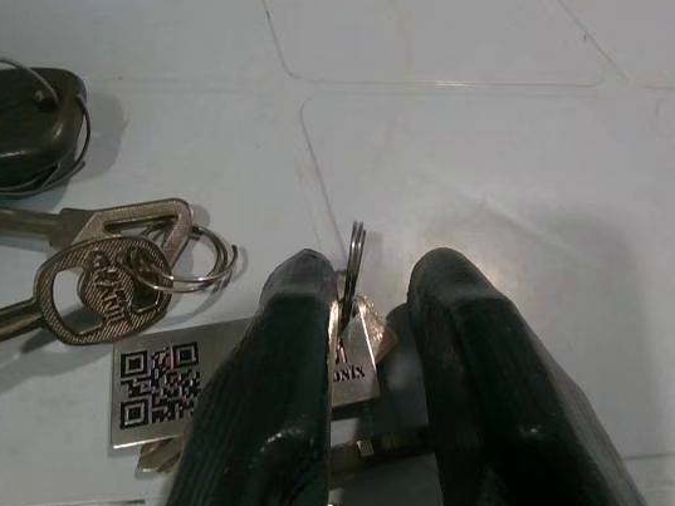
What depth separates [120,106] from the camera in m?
0.128

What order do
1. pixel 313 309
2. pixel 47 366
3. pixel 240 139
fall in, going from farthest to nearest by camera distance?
pixel 240 139
pixel 47 366
pixel 313 309

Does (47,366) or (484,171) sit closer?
(47,366)

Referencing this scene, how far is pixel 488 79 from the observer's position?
0.152m

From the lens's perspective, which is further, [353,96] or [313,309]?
[353,96]

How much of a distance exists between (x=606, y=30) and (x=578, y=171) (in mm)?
71

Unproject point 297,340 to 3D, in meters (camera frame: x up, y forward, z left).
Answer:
(-0.012, 0.069, 0.005)

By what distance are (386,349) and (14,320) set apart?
0.243 feet

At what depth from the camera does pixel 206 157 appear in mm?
122

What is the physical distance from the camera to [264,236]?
11.3cm

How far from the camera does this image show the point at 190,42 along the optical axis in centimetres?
14.6

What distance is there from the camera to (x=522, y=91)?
15.0 centimetres

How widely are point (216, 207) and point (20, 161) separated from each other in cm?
4.0

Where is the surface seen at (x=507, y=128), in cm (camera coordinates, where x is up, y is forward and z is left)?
(3.5, 14.1, -4.7)

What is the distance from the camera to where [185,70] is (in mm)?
139

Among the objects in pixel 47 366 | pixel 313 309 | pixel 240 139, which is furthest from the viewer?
pixel 240 139

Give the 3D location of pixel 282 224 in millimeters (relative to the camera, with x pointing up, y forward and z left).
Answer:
(7, 114, 12)

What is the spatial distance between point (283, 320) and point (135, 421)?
0.040 meters

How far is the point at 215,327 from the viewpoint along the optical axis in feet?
0.339

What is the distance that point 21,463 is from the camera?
0.089 meters

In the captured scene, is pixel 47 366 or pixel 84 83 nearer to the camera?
pixel 47 366

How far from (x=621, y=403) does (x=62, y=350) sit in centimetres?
11.1
